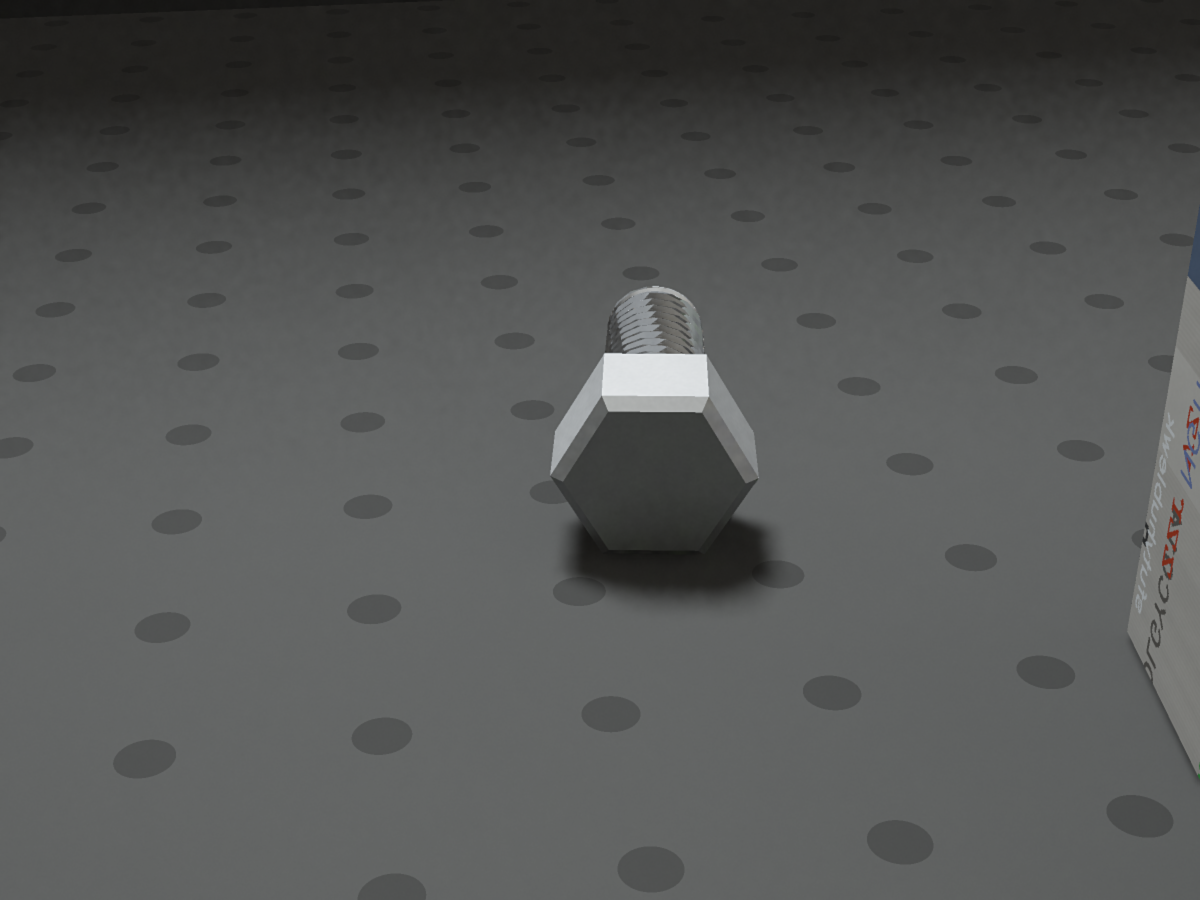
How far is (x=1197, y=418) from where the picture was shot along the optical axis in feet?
0.639

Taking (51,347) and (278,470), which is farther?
(51,347)

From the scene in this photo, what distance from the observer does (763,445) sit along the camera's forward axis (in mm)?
269

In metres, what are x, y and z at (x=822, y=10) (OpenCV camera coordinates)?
(0.068, -0.134, 0.518)

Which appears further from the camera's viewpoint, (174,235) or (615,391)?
(174,235)

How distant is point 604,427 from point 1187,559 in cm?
7.6

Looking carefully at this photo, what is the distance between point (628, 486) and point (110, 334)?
12.2cm

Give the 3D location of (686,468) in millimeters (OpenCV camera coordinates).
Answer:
(12, 3, 232)

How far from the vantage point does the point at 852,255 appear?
340mm

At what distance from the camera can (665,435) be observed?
0.229 meters

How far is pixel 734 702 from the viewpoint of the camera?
20.9 cm

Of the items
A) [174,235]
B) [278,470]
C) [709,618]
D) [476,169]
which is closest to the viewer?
[709,618]

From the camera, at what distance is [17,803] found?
193 mm

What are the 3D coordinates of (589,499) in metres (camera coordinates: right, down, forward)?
(-0.001, 0.007, 0.234)

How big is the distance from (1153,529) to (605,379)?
0.074 meters

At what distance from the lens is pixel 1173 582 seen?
203 mm

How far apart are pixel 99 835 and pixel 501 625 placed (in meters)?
0.059

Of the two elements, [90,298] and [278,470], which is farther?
[90,298]

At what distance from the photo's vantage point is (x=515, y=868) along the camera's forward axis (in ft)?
0.601

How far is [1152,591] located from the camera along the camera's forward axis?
211 mm

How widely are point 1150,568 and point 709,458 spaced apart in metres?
0.059

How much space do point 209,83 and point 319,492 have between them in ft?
0.752

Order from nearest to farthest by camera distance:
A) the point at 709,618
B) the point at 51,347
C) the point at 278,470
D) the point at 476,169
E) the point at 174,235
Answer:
1. the point at 709,618
2. the point at 278,470
3. the point at 51,347
4. the point at 174,235
5. the point at 476,169
